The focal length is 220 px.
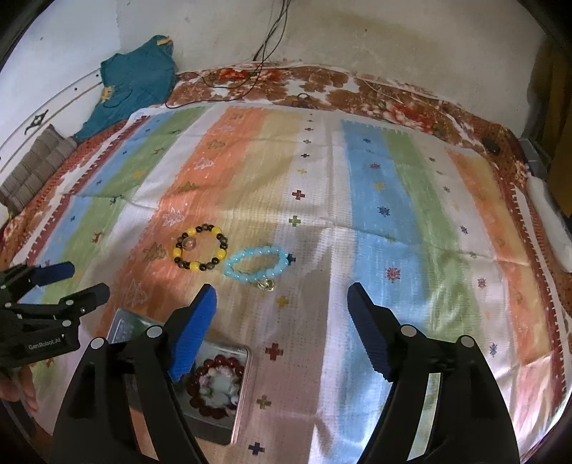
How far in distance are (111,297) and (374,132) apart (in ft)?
2.113

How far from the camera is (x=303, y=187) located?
34.6 centimetres

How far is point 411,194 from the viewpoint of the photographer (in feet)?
1.176

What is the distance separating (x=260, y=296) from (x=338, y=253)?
0.363 ft

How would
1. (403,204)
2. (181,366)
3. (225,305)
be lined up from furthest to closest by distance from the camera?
(403,204), (225,305), (181,366)

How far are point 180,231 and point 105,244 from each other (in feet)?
0.459

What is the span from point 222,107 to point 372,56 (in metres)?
0.607

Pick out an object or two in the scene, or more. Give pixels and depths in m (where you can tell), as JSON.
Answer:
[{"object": "woven striped cloth", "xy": [375, 199], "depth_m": 0.342}, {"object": "teal garment", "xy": [136, 82], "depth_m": 0.568}, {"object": "dark red bead bracelet", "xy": [214, 378]}, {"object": "floral brown bedspread", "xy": [321, 89], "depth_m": 0.617}]

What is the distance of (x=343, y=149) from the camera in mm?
425

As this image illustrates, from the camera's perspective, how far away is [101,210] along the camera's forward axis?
1.009 ft

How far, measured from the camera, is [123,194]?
330 mm

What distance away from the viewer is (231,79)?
0.673 metres

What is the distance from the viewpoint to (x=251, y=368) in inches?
7.60

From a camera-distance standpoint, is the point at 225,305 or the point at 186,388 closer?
the point at 186,388

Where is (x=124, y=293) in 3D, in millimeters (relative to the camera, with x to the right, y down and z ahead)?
(-211, 79, 225)

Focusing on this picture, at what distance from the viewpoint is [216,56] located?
2.257 ft

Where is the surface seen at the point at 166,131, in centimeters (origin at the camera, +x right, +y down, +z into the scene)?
(-31.0, -26.5, 46.8)

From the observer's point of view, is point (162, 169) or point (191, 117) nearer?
point (162, 169)
